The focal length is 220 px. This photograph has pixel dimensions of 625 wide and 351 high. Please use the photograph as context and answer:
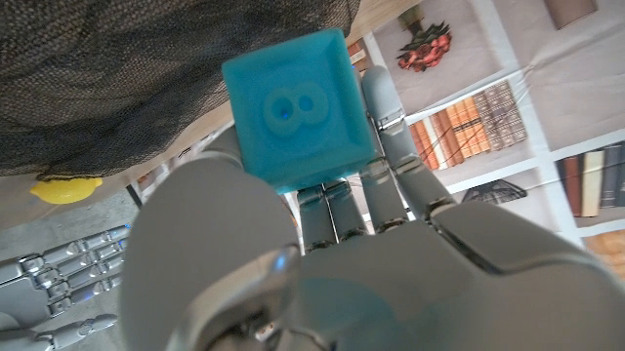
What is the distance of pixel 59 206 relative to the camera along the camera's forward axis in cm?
61.7

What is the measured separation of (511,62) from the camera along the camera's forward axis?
0.378 m

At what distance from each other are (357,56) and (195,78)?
12.90 inches

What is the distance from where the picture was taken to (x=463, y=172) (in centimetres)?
43.5

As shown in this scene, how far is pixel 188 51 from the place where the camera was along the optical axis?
0.237 metres

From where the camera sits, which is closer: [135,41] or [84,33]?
[84,33]

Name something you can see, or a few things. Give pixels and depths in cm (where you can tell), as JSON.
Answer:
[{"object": "yellow lemon", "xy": [64, 190], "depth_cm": 39.7}, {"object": "blue block", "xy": [297, 103]}]

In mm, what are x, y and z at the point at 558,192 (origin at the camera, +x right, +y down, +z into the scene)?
(450, 19, 392)

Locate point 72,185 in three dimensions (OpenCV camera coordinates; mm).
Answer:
(-434, 8, 402)

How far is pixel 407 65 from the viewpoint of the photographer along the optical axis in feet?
1.413

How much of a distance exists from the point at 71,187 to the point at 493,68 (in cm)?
79.0

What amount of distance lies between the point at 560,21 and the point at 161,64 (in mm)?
587

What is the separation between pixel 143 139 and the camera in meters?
0.354

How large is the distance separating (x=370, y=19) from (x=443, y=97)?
7.58 inches

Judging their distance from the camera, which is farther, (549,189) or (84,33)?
(549,189)

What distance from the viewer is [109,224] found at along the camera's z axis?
0.809 meters

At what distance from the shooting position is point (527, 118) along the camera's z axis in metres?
0.384

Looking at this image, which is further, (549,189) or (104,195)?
(104,195)
